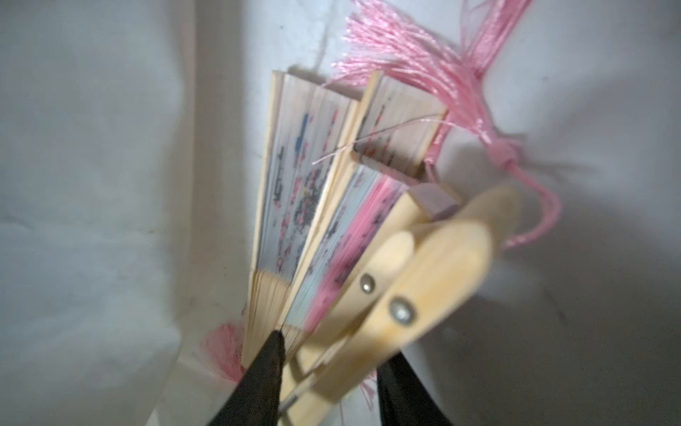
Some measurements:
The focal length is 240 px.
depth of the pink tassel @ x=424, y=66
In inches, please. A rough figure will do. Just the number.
3
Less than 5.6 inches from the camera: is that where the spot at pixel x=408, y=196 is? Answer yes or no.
yes
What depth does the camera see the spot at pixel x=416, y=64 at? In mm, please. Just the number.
77
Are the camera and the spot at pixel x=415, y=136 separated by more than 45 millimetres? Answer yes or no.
yes
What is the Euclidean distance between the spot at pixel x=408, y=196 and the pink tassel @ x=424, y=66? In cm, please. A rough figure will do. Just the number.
4
